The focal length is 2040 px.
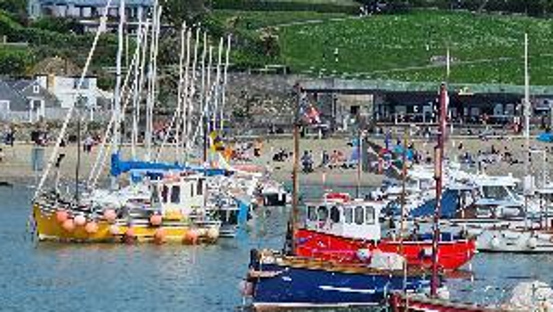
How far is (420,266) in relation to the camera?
5760 cm

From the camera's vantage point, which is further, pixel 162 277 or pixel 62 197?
pixel 62 197

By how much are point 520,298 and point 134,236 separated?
29194 mm

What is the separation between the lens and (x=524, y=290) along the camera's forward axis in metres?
46.3

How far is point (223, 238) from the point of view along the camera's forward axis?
7595cm

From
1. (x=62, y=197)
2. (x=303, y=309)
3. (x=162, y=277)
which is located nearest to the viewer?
(x=303, y=309)

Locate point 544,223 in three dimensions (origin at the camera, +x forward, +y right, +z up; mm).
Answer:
(73448, 9682, -2448)

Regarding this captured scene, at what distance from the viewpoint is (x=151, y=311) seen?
57793mm

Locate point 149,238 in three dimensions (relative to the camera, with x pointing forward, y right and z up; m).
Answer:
(73.38, -4.56, -2.96)

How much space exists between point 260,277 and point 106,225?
64.9 feet

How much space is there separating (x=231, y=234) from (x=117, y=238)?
4868 millimetres

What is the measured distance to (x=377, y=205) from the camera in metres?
62.0

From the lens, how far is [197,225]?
73.8 m

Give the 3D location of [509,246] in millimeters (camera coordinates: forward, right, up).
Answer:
(71817, 8216, -3177)

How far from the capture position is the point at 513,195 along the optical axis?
3103 inches

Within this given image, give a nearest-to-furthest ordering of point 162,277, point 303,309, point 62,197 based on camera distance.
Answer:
1. point 303,309
2. point 162,277
3. point 62,197

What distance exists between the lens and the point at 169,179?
2960 inches

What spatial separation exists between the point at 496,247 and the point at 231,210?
12.7 metres

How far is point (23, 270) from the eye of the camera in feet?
221

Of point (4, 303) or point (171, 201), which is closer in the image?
point (4, 303)

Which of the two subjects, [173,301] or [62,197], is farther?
[62,197]

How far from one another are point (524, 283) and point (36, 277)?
75.7 ft

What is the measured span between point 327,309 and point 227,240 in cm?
2127
